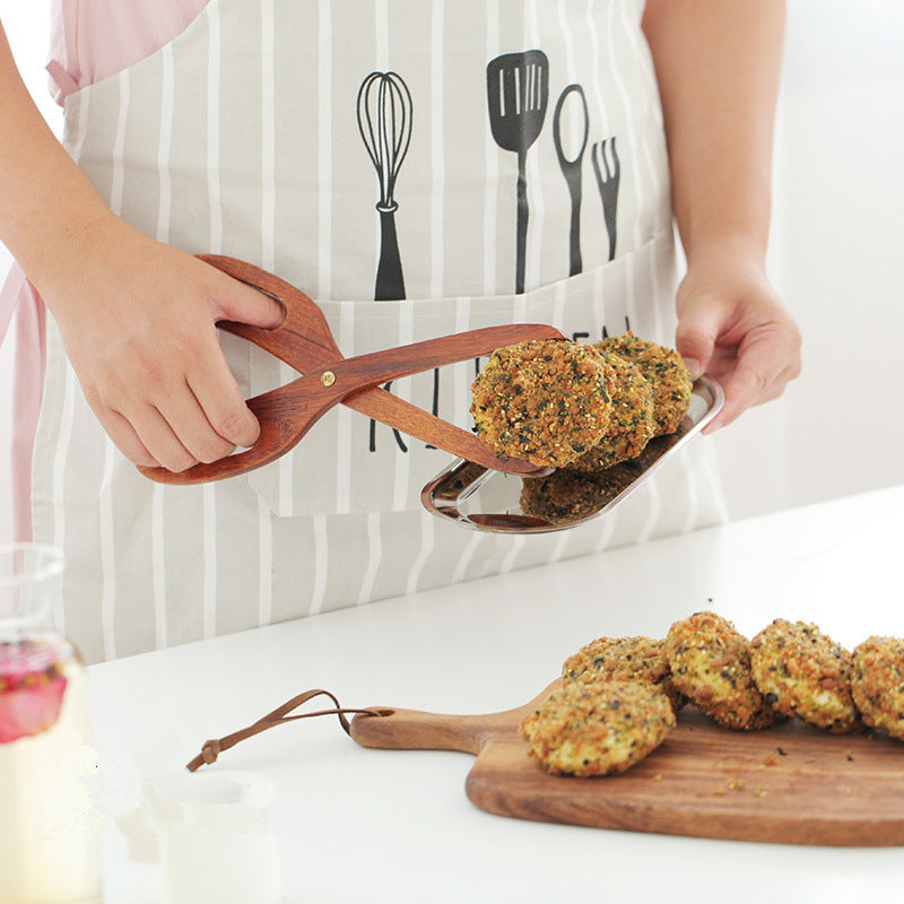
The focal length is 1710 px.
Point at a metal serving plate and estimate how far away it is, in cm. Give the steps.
Position in the image: (594, 492)
Edge pixels: (434, 514), (721, 406)
Span in the image = sqrt((721 - 434)^2 + (514 - 406)^2) = 307 px
True span: about 18.1 cm
Distance from the camera = focal length * true span / span in the image = 1710 * 18.1 / 307 = 100.8 cm
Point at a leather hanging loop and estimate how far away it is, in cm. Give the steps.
Position in the image: (276, 720)
Edge pixels: (185, 767), (391, 711)
Span in the image = sqrt((391 - 185)^2 + (767 - 711)^2) = 213 px
True span: about 11.3 cm
Distance from the camera = focal length * true span / span in the image = 1710 * 11.3 / 213 = 90.7 cm
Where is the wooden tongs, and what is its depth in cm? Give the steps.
Position in the image: (346, 383)
Edge pixels: (139, 468), (559, 336)
Span in the image = sqrt((559 - 139)^2 + (468 - 336)^2) = 440 px
True span: about 26.3 cm
Distance from the camera = focal length * true span / span in the image = 1710 * 26.3 / 440 = 102.2 cm
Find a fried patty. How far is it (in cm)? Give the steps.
Position in the image: (597, 727)
Edge pixels: (526, 740), (674, 713)
Span in the image = sqrt((674 - 526)^2 + (740 - 713)^2) = 150 px
True span: about 7.4 cm
Distance from the camera = focal length * true span / span in the image = 1710 * 7.4 / 150 = 84.4 cm
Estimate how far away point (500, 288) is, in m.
1.172
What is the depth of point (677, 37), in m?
1.369
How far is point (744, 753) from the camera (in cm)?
85.5
